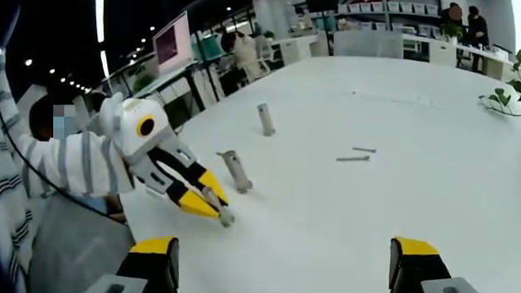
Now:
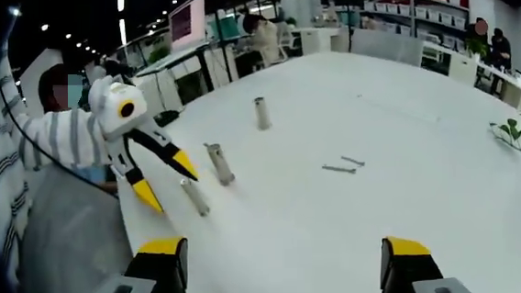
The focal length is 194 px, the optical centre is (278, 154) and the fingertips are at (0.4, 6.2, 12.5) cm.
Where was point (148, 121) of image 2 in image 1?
[169, 137]
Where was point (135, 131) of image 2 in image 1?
[156, 150]
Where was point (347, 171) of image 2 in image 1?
[361, 159]
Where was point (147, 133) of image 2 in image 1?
[169, 152]
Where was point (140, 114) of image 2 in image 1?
[161, 130]
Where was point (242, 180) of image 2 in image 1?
[259, 186]
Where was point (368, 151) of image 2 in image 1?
[375, 139]
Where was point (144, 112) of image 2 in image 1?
[164, 127]
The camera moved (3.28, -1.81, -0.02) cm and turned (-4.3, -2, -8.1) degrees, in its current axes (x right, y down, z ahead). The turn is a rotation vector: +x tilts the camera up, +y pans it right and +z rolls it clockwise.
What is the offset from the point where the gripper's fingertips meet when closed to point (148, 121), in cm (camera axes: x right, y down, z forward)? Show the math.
In image 1: (169, 137)
Lens distortion: too large to triangulate
Estimated depth: about 24.3 cm
Right of the camera: about -19.8 cm
Down from the camera: about -5.0 cm
Offset = (right, down, depth) - fingertips = (-19.8, -5.0, 24.3) - (0.4, 6.2, 12.5) = (-20.2, -11.2, 11.8) cm
Between the fingers? no
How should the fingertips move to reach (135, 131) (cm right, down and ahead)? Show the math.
In image 1: (156, 150)
Lens distortion: too large to triangulate
Estimated depth: about 22.6 cm
Right of the camera: about -21.0 cm
Down from the camera: about -3.3 cm
Offset = (right, down, depth) - fingertips = (-21.0, -3.3, 22.6) - (0.4, 6.2, 12.5) = (-21.4, -9.5, 10.1) cm
Between the fingers? no
